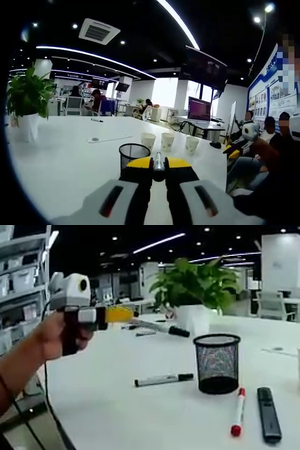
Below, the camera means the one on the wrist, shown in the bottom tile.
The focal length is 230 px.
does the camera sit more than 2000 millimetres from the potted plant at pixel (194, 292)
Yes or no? no
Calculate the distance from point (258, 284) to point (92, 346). ~5251 millimetres
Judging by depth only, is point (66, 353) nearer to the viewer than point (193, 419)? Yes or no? no
